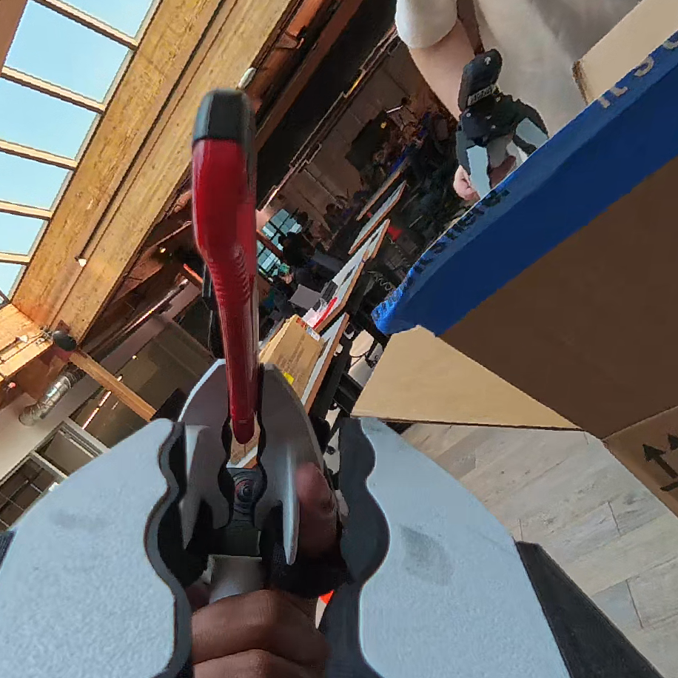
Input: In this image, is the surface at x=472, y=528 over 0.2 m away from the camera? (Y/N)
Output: N
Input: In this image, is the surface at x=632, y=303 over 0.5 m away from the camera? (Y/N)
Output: N
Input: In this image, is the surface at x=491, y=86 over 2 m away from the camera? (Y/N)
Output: N
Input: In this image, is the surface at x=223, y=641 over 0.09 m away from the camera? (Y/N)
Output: Y
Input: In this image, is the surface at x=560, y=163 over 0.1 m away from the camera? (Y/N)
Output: Y
